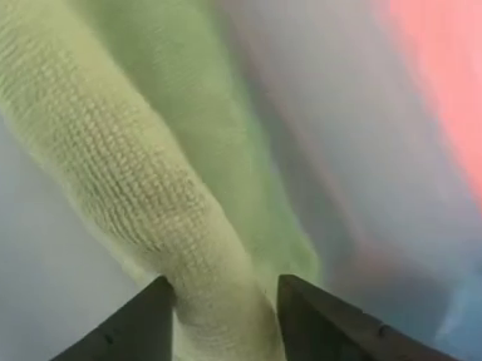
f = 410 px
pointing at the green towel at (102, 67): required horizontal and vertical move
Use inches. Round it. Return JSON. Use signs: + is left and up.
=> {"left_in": 1, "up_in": 2}
